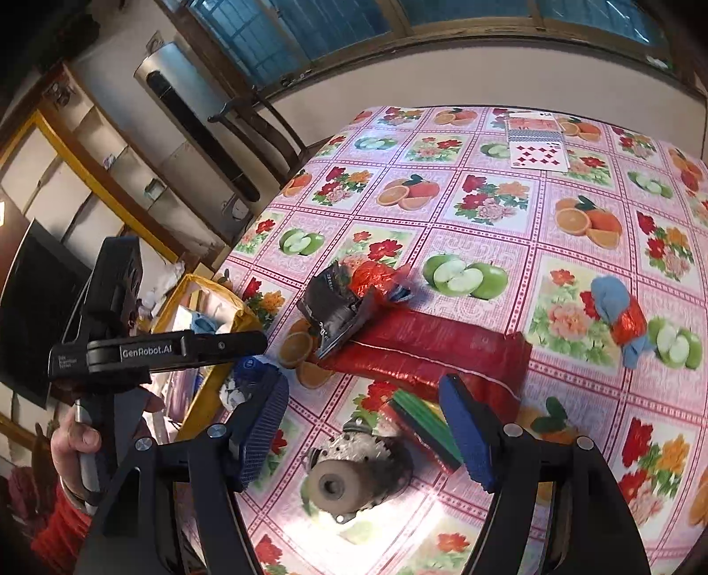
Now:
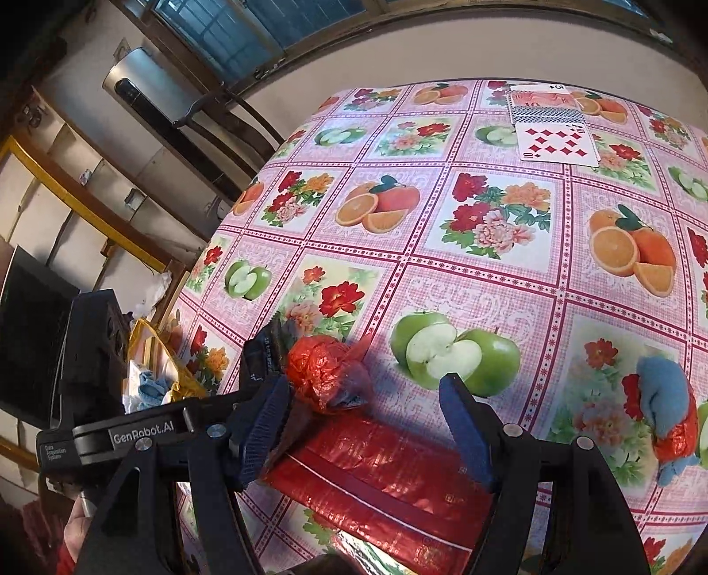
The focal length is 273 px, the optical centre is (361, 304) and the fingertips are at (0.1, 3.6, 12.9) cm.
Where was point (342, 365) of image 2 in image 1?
[395, 275]
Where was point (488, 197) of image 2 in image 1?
[486, 190]
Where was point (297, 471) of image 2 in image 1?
[359, 350]
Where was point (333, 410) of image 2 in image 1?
[389, 302]
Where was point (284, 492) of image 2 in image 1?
[346, 370]
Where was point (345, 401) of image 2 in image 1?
[398, 295]
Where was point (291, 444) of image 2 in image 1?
[354, 333]
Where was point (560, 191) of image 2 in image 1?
[536, 187]
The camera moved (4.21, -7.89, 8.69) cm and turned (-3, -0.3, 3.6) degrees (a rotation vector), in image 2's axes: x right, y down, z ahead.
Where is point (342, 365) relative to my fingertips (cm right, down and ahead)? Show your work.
In image 1: (395, 275)
Lens distortion: small
Without the rotation = (395, 275) rotated by (3, 0.3, -3.6) degrees = (394, 258)
Shift in y = 258 − 365 = -107 px
Pixels from centre = 258 − 304 = -46 px
Depth = (focal length × move down − pixels from centre × move ahead) / shift = (273 × (-7.89) − (-46) × 8.69) / (-107) = (-2153.97 − (-399.74)) / (-107) = -1754.23 / (-107) = 16.4 cm
Right of the camera = (x − centre x) × depth / focal length = (342 − 361) × 16.4 / 273 = -1.1 cm
Down from the camera = (y − centre y) × depth / focal length = (365 − 304) × 16.4 / 273 = 3.7 cm
Offset = (right, down, depth) − fingertips = (-1.1, 3.7, 16.4) − (0.1, 3.6, 12.9) = (-1.2, 0.1, 3.5) cm
Between the fingers? no
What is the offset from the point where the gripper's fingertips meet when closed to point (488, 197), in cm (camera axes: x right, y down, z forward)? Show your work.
In image 1: (486, 190)
Lens distortion: too large to triangulate
Depth by eye ≈ 20.5 cm
Right of the camera ≈ 11.0 cm
Down from the camera ≈ -9.3 cm
Offset = (right, down, depth) − fingertips = (11.0, -9.3, 20.5) − (0.1, 3.6, 12.9) = (10.9, -12.9, 7.6) cm
Between the fingers? no
